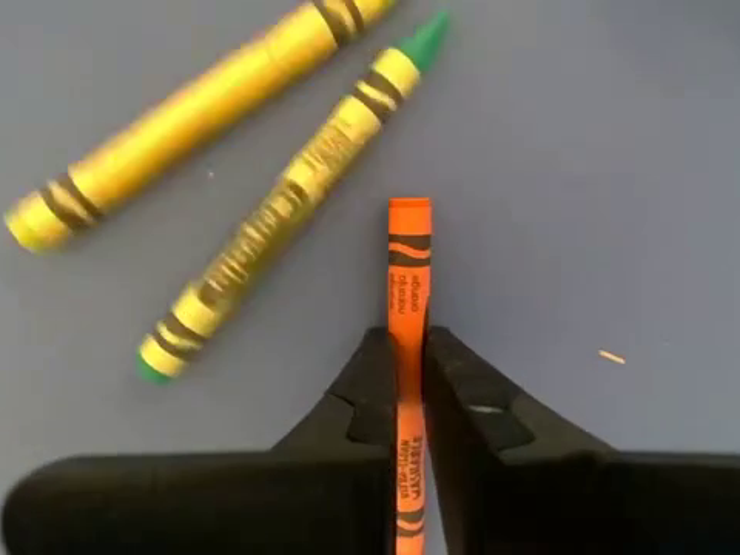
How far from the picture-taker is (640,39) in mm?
102

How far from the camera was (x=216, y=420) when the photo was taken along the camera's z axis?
10.4cm

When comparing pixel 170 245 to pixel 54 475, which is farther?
pixel 170 245

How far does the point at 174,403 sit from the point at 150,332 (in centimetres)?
1.6

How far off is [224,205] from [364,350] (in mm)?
39

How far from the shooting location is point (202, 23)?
9.0cm

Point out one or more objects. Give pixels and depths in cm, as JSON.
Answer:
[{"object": "orange crayon", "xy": [409, 278], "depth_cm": 9.8}, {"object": "paper wrapper about mid-length", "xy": [407, 347], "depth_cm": 9.9}]

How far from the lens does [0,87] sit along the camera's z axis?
87 millimetres

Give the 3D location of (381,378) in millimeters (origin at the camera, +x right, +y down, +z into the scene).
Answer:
(2, 16, 80)

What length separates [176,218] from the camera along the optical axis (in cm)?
9.5

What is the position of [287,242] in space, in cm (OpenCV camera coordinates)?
(-1.6, -0.7, 9.7)

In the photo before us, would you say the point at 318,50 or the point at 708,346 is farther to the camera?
the point at 708,346

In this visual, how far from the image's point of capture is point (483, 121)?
0.101 m

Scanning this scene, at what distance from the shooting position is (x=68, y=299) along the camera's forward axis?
0.313ft

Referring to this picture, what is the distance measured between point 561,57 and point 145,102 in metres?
0.082

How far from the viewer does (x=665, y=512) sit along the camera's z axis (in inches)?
1.37

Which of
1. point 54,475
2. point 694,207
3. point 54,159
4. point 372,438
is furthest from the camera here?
point 694,207

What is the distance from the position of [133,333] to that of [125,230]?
0.067 feet
